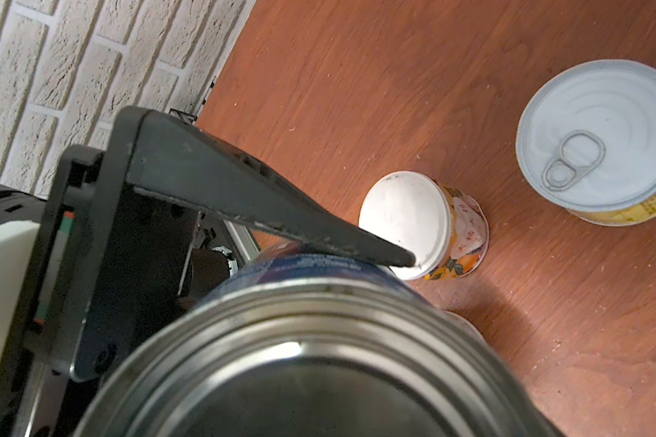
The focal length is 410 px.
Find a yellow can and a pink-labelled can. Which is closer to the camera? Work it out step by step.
Yellow can: pixel (603, 138), depth ≈ 21.1 cm
Pink-labelled can: pixel (419, 214), depth ≈ 26.0 cm
Depths: 21.1 < 26.0
Answer: yellow can
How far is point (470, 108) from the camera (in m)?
0.327
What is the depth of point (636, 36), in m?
0.258
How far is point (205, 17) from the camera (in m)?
0.631
